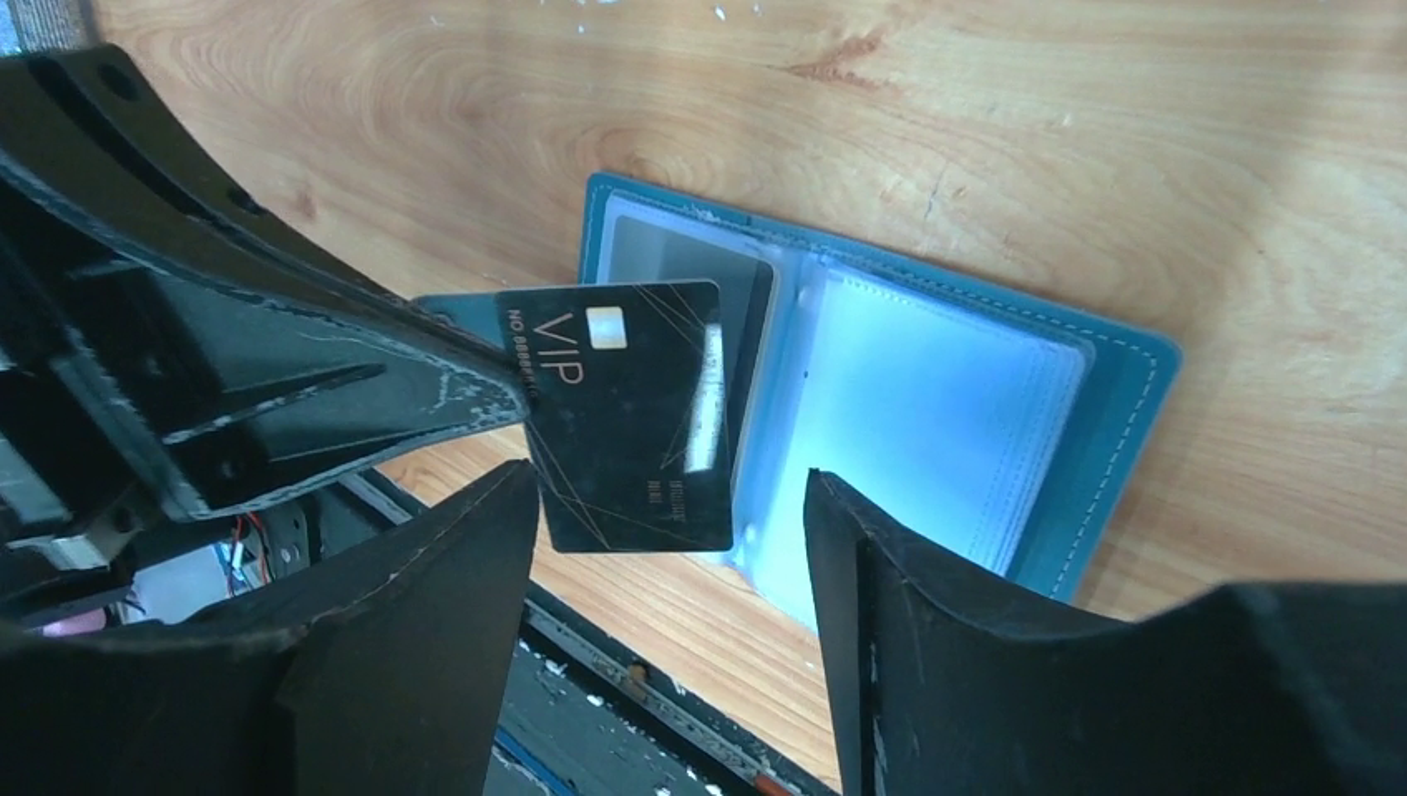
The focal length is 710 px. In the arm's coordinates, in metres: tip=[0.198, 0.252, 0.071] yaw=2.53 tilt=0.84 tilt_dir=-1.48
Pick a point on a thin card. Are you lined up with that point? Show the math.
Thin card: at (613, 344)
Going straight down, the gripper lands at: (775, 426)
Offset right in the image ≈ -0.027 m
Offset up in the image ≈ 0.023 m
Image right, in the arm's axes = (cos(yaw), sin(yaw)) = (cos(2.53), sin(2.53)) = (-0.819, 0.574)
Image up, in the arm's axes = (-sin(yaw), cos(yaw)) = (-0.574, -0.819)
Move = offset right * image right + offset up * image up = -0.027 * (-0.819, 0.574) + 0.023 * (-0.574, -0.819) = (0.009, -0.034) m
New position = tip + move = (0.198, 0.252) + (0.009, -0.034) = (0.207, 0.218) m
Length of the move = sqrt(0.009^2 + (-0.034)^2) = 0.035 m
Lined up (within 0.02 m)? 0.035 >= 0.02, so no
